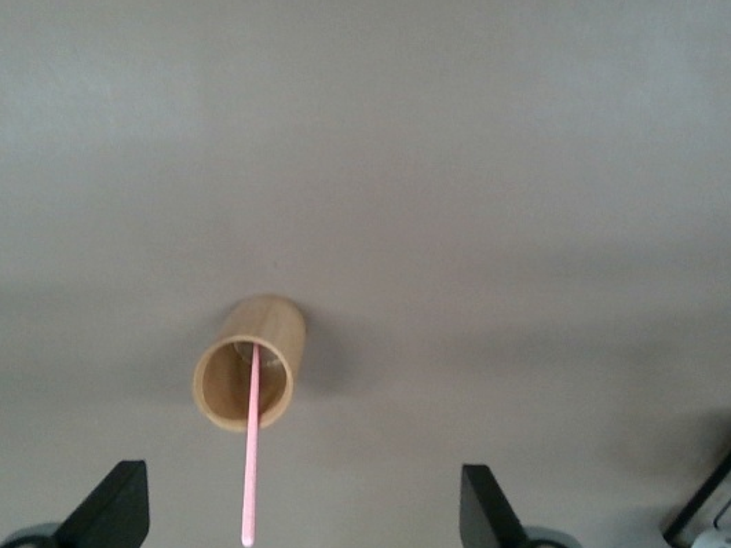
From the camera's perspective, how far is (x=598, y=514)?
588mm

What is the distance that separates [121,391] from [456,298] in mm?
360

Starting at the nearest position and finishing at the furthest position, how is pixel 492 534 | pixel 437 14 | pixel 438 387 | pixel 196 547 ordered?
pixel 492 534
pixel 437 14
pixel 438 387
pixel 196 547

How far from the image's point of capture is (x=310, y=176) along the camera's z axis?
501 millimetres

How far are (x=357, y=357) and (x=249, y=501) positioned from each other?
19.9 centimetres

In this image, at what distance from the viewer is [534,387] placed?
1.813 ft

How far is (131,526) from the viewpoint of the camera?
0.137 metres

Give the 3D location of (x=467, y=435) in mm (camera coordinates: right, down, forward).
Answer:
(107, 171, 563)

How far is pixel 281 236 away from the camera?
513 millimetres

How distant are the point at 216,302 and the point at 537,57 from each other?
1.238 ft

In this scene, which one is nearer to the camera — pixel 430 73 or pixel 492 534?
pixel 492 534

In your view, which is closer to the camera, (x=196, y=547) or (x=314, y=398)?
(x=314, y=398)

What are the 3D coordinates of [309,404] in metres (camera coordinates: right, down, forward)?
(-0.059, 0.136, 0.553)

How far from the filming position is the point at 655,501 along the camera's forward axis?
58.6 cm

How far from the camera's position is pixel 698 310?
538 millimetres

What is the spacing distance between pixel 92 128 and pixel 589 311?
1.674 ft

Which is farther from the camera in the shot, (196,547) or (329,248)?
(196,547)

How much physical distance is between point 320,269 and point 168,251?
0.490 feet

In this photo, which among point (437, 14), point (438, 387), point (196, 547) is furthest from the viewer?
point (196, 547)

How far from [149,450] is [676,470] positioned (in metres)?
0.569

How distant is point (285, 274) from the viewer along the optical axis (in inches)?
20.53

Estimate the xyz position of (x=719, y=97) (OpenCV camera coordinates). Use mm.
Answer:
(320, -160, 493)

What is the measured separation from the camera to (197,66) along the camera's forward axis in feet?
1.568
